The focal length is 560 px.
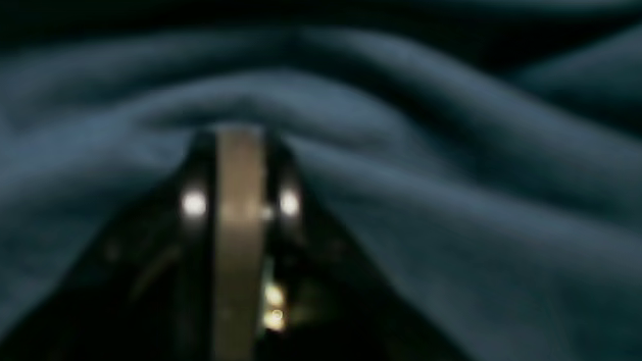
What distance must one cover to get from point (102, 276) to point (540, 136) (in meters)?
0.100

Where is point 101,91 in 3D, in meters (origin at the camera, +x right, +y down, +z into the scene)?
(-0.048, -0.020, 0.117)

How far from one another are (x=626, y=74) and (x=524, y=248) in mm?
45

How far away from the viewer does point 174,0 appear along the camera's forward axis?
4.66 inches

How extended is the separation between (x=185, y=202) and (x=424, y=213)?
5.7cm

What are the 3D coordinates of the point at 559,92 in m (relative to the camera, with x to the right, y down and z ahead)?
(0.053, -0.020, 0.137)

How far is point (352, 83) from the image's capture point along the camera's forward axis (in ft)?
0.418

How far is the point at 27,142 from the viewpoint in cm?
11.4

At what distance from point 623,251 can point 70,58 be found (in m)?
0.130

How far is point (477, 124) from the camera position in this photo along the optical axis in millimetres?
130

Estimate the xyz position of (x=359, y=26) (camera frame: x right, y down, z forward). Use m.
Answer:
(0.008, -0.034, 0.126)

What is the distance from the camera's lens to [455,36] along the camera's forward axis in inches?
5.19

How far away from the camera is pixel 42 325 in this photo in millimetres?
66

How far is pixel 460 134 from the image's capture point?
13.1cm

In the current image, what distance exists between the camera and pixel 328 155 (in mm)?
121

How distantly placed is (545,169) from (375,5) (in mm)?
53

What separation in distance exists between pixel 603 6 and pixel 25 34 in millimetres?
129

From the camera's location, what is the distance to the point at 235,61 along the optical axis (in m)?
0.123
